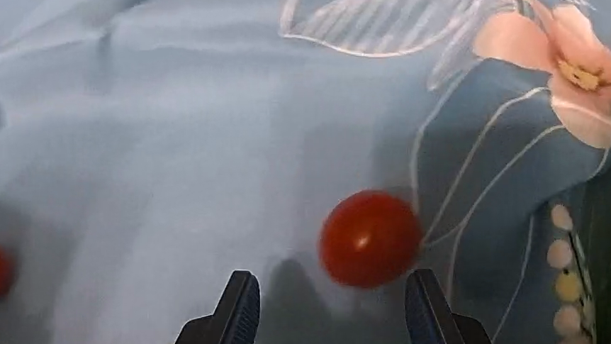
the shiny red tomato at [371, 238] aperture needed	1.2 inches
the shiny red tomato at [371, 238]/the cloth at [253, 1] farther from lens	the cloth
